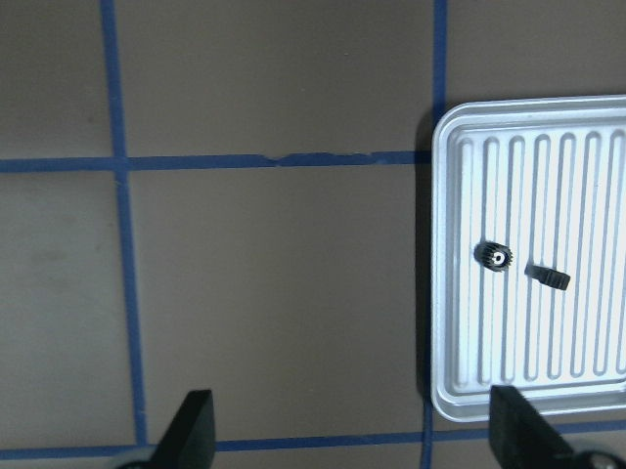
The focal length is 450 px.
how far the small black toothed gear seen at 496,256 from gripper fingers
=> Around 0.245m
